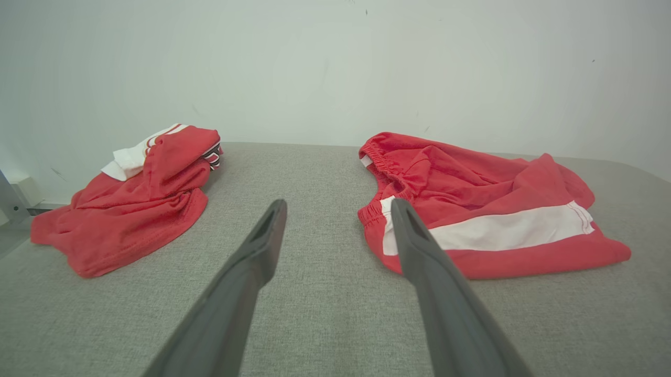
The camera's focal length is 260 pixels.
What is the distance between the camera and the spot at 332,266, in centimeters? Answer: 24.6 cm.
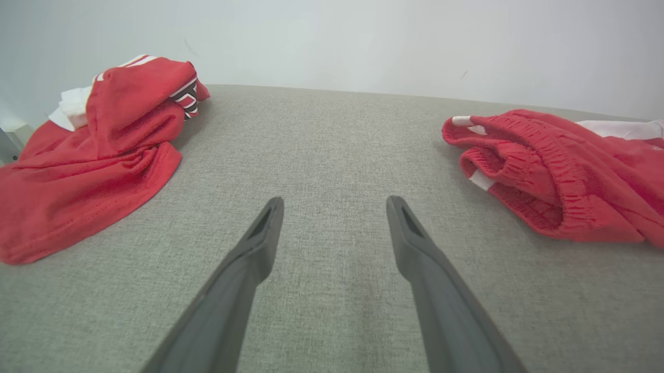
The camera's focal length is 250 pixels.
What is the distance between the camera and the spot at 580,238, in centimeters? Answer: 16.6 cm.
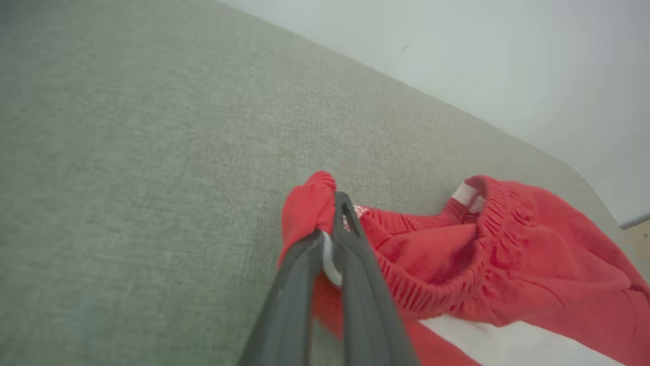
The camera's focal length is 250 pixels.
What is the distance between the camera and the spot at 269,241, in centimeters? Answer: 13.6 cm.
